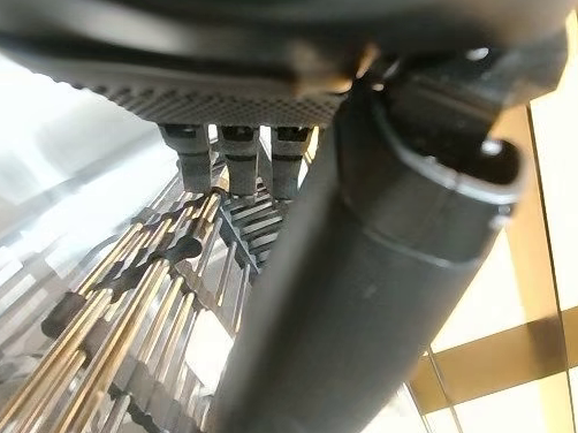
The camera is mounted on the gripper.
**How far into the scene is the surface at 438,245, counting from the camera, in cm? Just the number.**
5.2

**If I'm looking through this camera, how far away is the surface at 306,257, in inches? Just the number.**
2.4

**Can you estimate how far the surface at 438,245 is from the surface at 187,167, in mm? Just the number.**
121

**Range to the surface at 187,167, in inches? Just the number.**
5.9

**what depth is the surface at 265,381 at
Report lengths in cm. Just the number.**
7.3

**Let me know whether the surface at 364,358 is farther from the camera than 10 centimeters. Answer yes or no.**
no

